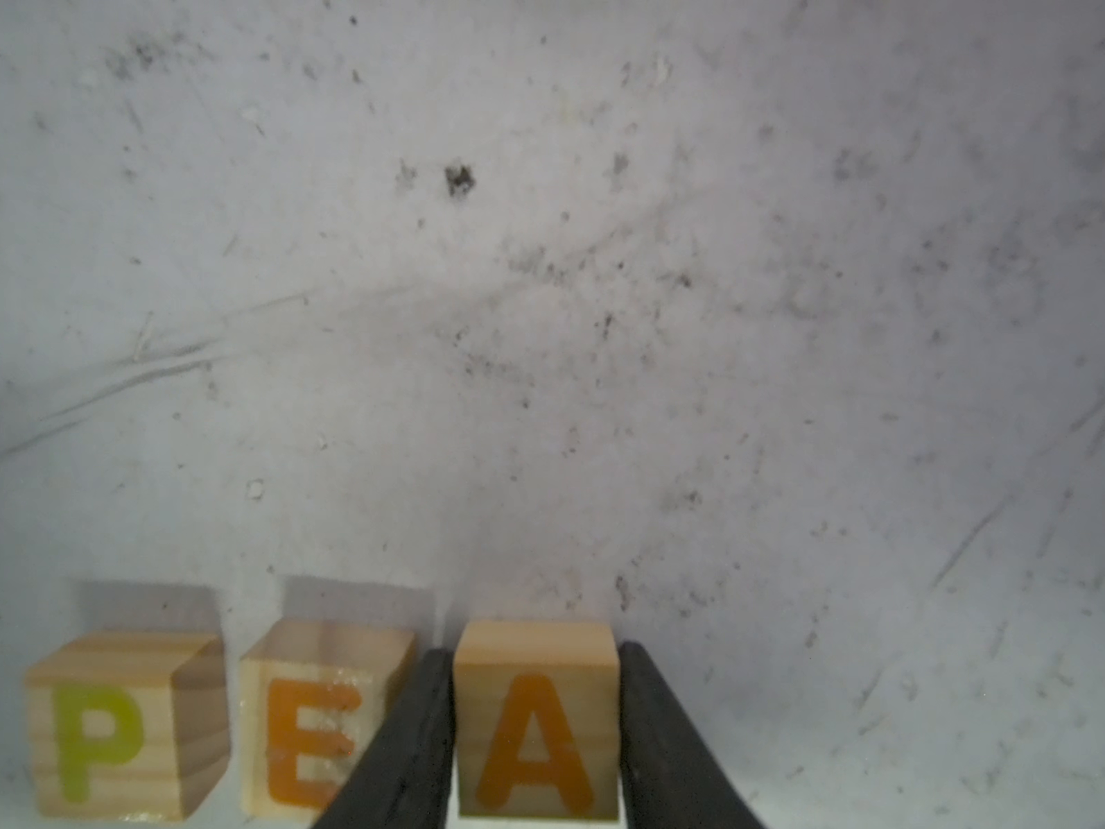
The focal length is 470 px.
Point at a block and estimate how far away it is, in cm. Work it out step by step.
Location: (534, 671)
Endpoints: (456, 719), (618, 721)
Apparent span = √((618 - 456)² + (721 - 719)²) = 162 px
Physical span ≈ 3.0 cm
Distance = focal length × physical span / apparent span = 470 × 3.0 / 162 = 8.7 cm
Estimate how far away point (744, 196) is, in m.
0.09
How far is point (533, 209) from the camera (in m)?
0.09
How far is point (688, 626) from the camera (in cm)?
9.7
